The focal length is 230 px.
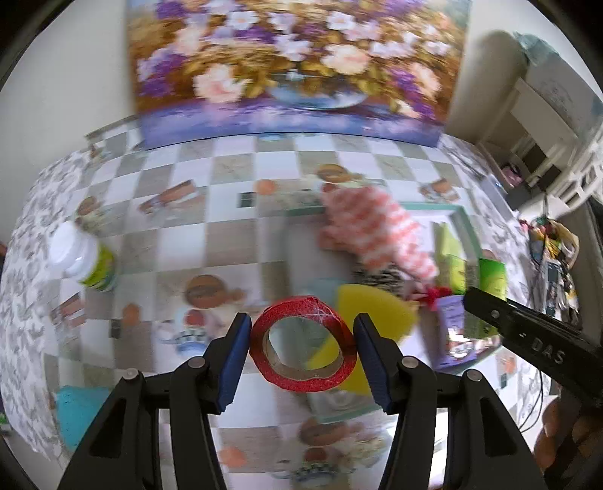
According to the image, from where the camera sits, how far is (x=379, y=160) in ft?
1.163

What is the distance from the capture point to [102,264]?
19.5 centimetres

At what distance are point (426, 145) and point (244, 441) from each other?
1.918ft

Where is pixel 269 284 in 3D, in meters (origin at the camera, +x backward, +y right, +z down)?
(-0.255, -0.034, 0.028)

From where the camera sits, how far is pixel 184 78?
0.244m

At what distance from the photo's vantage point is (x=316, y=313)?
0.363ft

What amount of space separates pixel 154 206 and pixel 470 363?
18.91 inches

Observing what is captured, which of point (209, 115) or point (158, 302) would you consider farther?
point (209, 115)

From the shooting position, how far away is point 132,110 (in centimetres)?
28.5

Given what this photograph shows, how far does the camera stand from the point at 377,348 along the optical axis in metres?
0.083

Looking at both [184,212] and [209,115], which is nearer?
[184,212]

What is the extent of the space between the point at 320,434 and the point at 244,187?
0.322 m

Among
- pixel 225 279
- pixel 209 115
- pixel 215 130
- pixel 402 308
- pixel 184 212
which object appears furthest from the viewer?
pixel 215 130

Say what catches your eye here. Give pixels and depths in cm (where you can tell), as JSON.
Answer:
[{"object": "green label", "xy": [99, 270]}, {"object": "flower painting", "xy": [294, 68], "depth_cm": 26.8}, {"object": "red tape roll", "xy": [303, 341], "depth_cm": 23.3}, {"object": "green-rimmed tray", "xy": [464, 226], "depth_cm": 30.5}]

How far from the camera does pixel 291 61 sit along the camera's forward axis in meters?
0.258

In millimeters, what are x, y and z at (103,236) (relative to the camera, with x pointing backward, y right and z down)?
(-252, -295, -33)

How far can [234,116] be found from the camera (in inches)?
12.49

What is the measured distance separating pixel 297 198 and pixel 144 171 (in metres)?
0.266
